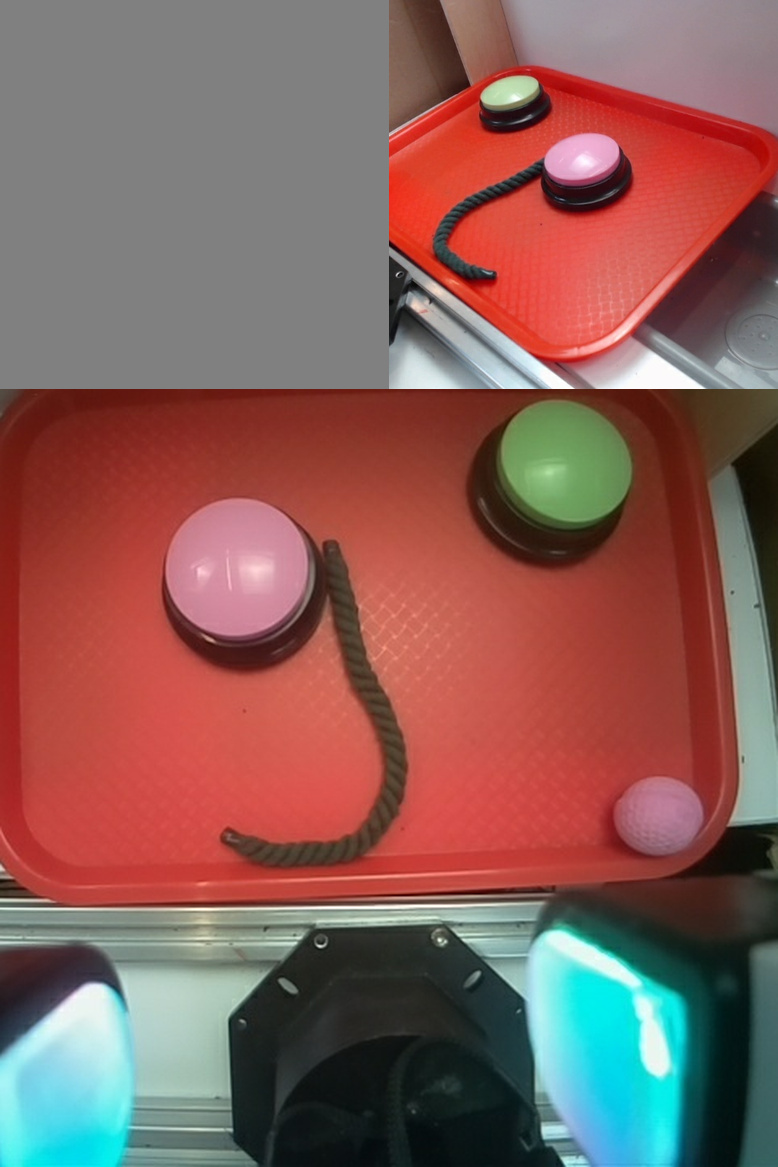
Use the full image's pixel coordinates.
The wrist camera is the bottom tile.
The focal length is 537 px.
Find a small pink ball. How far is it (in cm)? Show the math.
Position in the image: (659, 815)
Endpoints: (628, 847), (689, 786)
Apparent span = sqrt((689 - 628)^2 + (847 - 786)^2) = 86 px
Real span: about 4.2 cm
Distance from the camera = focal length * real span / apparent span = 537 * 4.2 / 86 = 26.2 cm
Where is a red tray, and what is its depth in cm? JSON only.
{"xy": [86, 762], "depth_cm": 29.2}
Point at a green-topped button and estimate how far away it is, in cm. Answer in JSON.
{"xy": [558, 475], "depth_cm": 26.1}
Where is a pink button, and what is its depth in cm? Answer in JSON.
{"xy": [240, 572], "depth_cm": 26.2}
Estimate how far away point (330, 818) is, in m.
0.291
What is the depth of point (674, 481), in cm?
29.1
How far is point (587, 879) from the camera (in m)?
0.276
